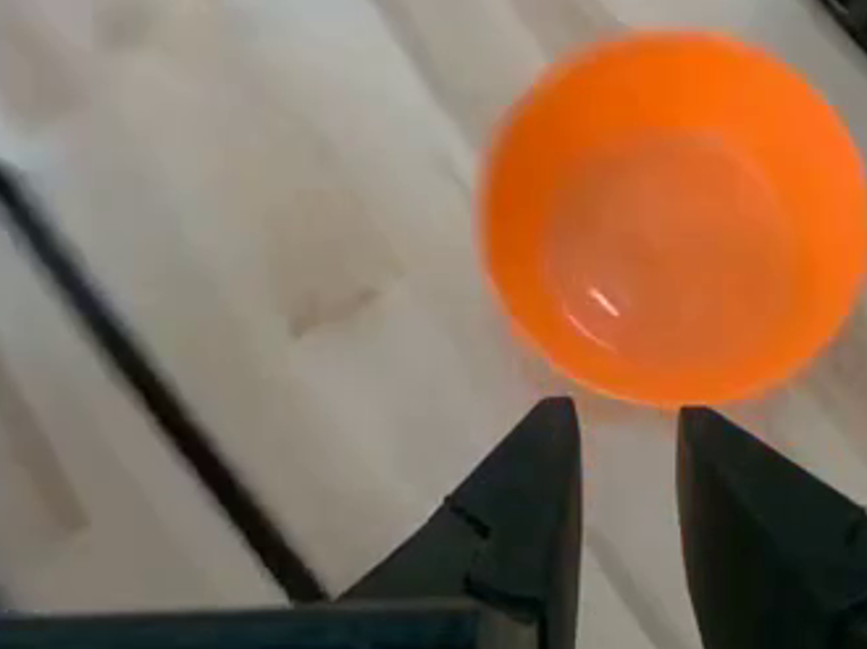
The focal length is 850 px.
how far to the orange bowl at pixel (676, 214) from the fingertips
1: 0.14 metres 2: 0.21 metres
=> 2
